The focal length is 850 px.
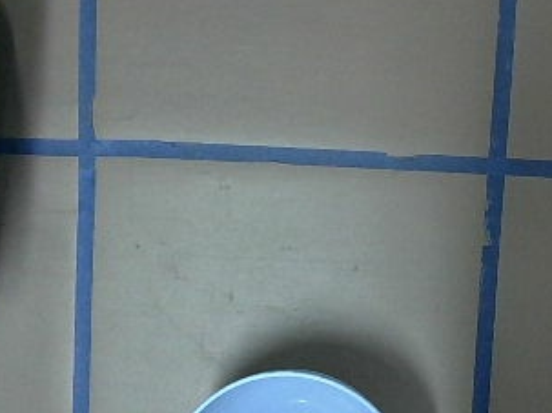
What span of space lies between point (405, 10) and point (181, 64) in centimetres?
13.3

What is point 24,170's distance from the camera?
0.52 meters

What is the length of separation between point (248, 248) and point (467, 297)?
132 millimetres

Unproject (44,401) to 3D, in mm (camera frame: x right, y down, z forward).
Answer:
(-141, 120, 542)

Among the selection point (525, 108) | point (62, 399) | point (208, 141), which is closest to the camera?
point (525, 108)

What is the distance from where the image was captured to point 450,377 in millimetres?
502

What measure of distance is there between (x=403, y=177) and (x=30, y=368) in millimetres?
257

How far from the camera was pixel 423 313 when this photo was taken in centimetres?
49.9

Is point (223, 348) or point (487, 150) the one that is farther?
point (223, 348)

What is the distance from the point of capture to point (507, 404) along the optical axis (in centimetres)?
49.9

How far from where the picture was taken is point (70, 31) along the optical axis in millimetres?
509

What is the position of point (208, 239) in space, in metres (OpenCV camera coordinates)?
(-0.039, 0.019, 0.513)

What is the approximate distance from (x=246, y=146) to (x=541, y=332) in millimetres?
205

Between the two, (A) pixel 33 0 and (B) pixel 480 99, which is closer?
(B) pixel 480 99

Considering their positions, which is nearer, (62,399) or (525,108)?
(525,108)

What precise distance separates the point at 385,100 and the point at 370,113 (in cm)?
1.1

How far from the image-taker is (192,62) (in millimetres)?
501

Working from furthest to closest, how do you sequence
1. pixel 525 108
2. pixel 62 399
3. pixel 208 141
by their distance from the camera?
pixel 62 399, pixel 208 141, pixel 525 108

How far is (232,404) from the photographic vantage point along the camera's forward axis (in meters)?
0.49

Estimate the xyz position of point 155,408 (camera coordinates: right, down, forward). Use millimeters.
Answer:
(-73, 124, 533)

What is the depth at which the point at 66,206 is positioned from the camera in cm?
52.3

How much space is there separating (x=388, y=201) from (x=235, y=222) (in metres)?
0.09

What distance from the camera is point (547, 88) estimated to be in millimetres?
471
